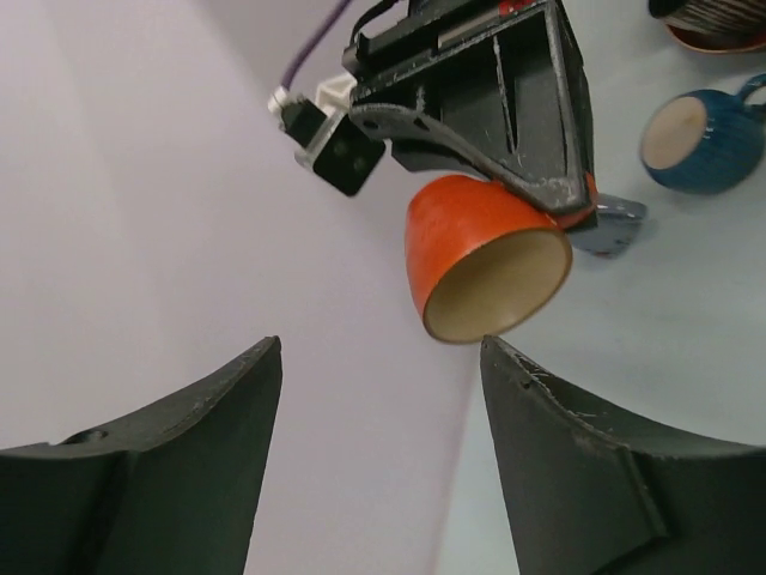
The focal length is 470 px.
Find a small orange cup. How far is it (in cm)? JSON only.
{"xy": [487, 256], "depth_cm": 17.6}
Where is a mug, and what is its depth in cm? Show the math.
Location: (703, 140)
Endpoints: (697, 91), (722, 190)
Apparent span = sqrt((722 - 697)^2 + (190 - 91)^2) = 102 px
Physical span: about 8.6 cm
Depth = focal length * physical span / apparent span = 470 * 8.6 / 102 = 39.6 cm
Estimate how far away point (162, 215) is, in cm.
59.2
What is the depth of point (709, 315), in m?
0.397
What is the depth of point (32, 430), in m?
0.554
